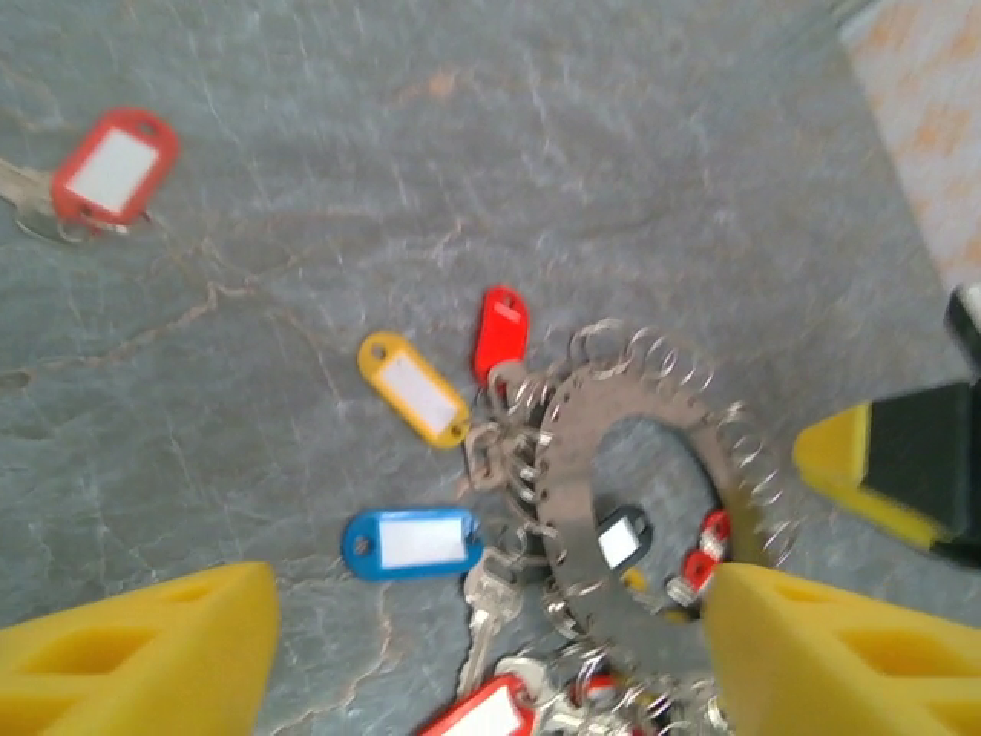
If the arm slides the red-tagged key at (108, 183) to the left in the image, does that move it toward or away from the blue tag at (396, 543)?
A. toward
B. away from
B. away from

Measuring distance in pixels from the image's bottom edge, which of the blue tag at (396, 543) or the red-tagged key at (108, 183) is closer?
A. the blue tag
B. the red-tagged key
A. the blue tag

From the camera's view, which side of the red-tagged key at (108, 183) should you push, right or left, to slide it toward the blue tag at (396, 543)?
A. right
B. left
B. left

